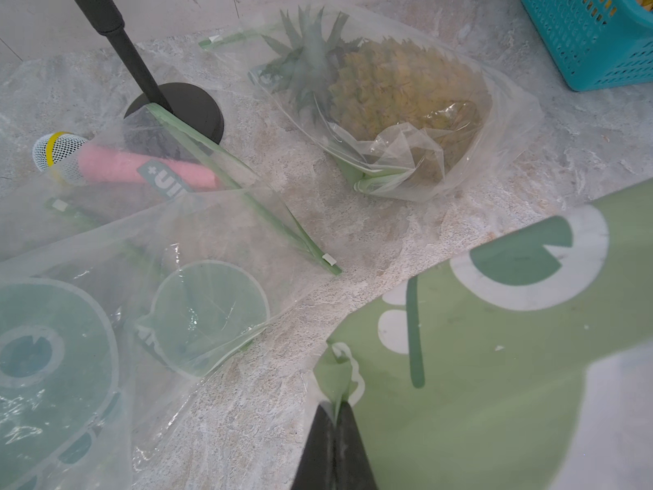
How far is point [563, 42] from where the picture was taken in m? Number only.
0.353
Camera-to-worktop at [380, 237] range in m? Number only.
0.295
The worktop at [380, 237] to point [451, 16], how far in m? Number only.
0.354
